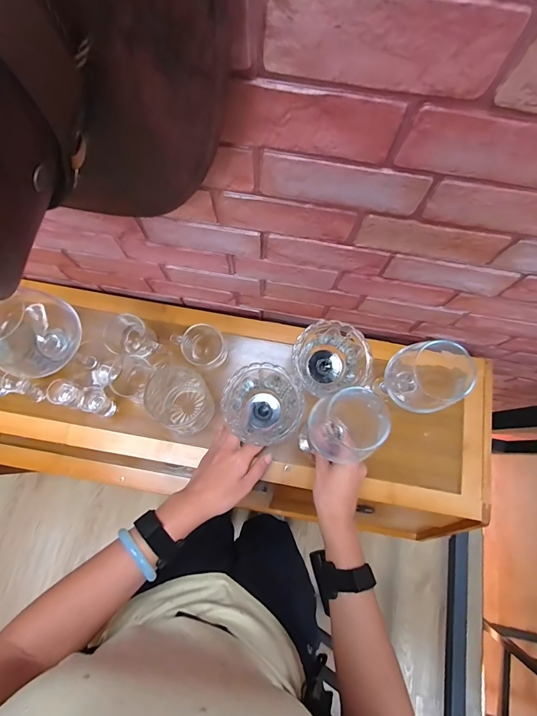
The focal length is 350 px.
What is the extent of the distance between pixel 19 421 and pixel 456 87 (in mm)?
586

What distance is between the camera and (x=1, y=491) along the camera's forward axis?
1175 millimetres

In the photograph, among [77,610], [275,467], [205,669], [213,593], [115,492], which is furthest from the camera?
[115,492]

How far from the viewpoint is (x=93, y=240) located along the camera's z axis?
41.6cm

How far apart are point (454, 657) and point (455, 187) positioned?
1.230 metres

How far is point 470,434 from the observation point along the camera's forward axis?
50.1 cm

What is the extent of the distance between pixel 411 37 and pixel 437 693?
1590 millimetres

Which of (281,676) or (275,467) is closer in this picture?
(281,676)

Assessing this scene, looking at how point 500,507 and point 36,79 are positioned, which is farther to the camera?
point 500,507

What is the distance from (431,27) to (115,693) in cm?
41.0

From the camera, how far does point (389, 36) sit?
0.564ft

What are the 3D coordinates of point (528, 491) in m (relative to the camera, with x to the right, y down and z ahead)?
(1.028, 0.529, 1.387)

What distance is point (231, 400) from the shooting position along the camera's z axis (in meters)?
0.419

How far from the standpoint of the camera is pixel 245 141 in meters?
0.246

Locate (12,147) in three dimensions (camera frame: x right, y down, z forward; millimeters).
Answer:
(-113, -93, 155)

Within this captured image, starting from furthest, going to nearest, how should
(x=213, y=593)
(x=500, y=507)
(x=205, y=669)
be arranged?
(x=500, y=507)
(x=213, y=593)
(x=205, y=669)

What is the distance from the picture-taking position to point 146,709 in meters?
0.215

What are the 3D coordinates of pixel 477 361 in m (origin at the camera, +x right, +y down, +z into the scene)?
(0.317, 0.005, 0.533)

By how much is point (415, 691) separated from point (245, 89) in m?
1.604

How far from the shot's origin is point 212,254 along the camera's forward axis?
1.330 feet

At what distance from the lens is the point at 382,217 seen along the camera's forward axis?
0.296 metres

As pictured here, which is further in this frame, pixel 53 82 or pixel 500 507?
pixel 500 507

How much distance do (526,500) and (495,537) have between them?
0.193 meters
